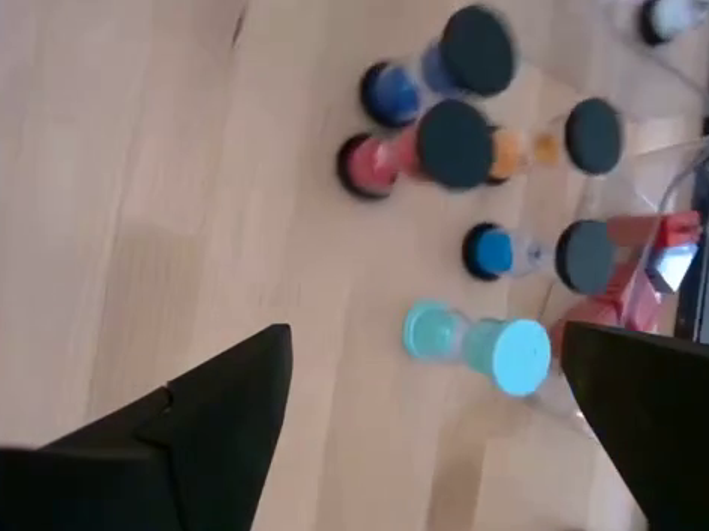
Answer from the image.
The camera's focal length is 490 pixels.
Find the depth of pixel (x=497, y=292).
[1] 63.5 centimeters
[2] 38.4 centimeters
2
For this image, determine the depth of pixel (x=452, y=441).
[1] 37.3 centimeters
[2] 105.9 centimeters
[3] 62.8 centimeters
1
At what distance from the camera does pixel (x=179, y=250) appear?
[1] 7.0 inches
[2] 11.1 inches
2
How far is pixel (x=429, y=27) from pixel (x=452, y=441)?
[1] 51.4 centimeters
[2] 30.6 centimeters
2
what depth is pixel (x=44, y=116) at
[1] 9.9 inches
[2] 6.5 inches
1
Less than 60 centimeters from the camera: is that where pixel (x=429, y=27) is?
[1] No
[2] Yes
2
